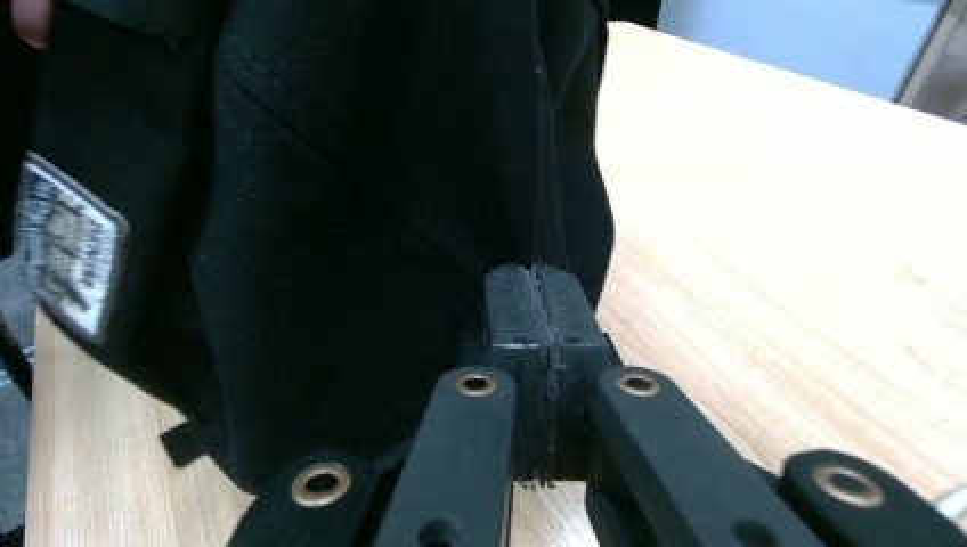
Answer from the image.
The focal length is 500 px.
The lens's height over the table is 7.7in.
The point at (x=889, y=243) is 0.0in above the table.
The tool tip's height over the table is 4.5in.
